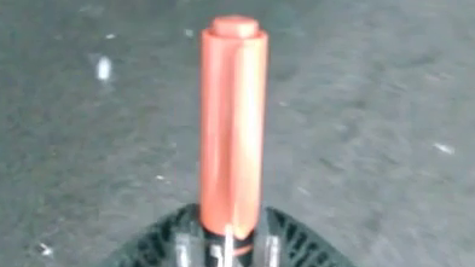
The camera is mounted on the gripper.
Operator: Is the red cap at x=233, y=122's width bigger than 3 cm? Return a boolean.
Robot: false
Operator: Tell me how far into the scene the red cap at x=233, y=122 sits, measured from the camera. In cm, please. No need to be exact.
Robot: 12 cm
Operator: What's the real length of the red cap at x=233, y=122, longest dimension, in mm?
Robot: 49 mm
